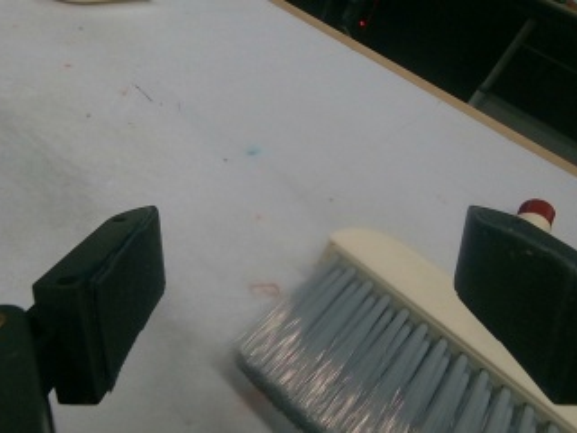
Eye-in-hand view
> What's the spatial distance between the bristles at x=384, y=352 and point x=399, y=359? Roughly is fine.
6 mm
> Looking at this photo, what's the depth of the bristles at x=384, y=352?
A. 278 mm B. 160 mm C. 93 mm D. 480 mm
B
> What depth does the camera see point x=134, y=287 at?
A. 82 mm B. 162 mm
A
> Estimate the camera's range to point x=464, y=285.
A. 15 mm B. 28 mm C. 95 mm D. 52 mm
C
